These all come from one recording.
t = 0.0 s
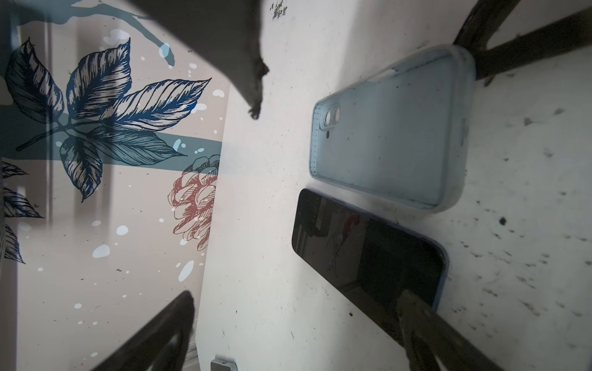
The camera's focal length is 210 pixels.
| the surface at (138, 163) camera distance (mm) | 491 |
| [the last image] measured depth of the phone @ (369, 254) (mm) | 166 |
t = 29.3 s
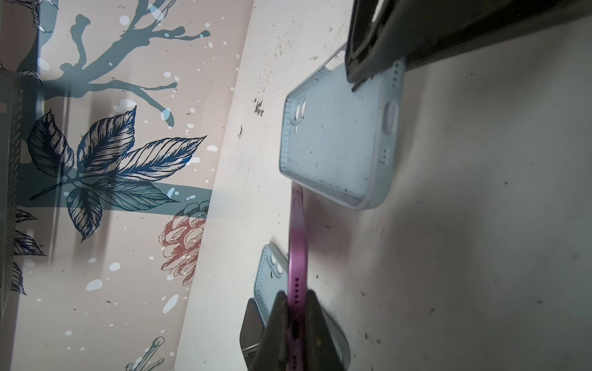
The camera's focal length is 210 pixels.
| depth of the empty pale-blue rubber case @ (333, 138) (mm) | 130 |
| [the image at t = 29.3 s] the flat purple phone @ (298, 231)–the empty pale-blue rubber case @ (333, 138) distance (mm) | 65 |
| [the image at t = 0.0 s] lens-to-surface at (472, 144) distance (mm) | 121 |
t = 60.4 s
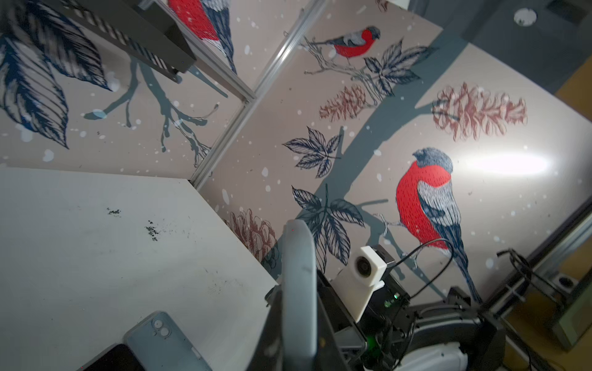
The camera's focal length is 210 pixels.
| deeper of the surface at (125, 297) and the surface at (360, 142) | surface at (360, 142) |
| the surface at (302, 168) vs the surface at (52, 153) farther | surface at (302, 168) |
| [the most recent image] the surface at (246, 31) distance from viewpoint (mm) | 656 |
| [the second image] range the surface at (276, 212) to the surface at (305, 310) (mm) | 199 |
